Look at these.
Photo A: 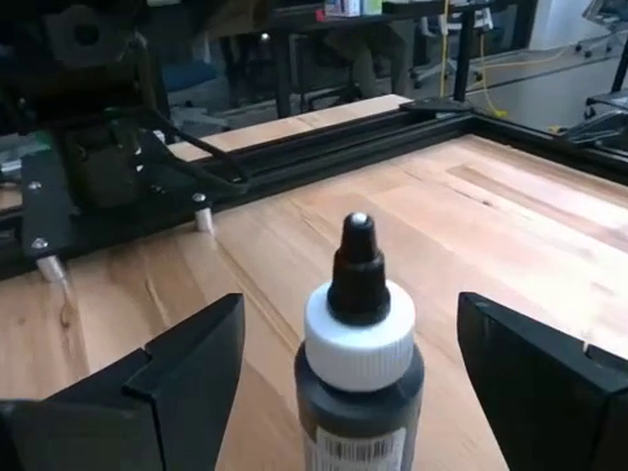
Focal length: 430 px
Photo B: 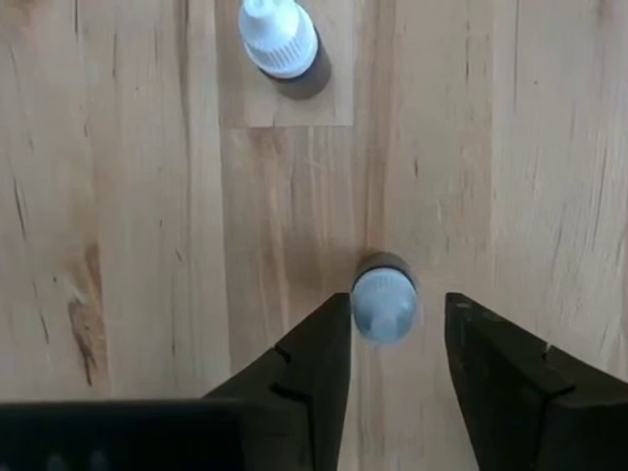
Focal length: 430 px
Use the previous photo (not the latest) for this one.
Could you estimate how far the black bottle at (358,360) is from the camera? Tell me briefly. About 0.096m.
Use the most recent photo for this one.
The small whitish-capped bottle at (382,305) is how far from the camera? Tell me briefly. 0.101m or so.
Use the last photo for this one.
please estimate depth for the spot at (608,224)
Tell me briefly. 0.125m.
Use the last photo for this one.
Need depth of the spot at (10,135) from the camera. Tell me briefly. Looks like 0.153m.
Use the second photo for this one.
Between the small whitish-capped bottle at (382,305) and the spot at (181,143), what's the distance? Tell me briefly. Around 0.088m.
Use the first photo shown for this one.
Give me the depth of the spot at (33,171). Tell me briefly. The camera is 0.369m from the spot at (33,171).
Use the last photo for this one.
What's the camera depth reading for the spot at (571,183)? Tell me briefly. Its depth is about 0.126m.
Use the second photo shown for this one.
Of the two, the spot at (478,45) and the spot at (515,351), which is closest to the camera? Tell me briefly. The spot at (515,351), it seems.
